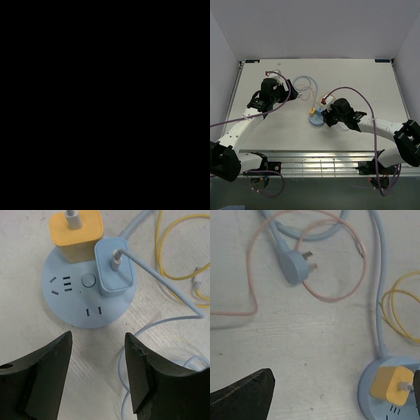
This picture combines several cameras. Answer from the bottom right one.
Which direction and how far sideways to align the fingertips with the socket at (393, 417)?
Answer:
6 cm right
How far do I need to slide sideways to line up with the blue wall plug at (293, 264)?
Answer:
6 cm left
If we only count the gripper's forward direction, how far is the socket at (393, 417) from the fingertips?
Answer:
approx. 6 cm
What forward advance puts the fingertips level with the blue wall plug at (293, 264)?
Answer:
approx. 18 cm
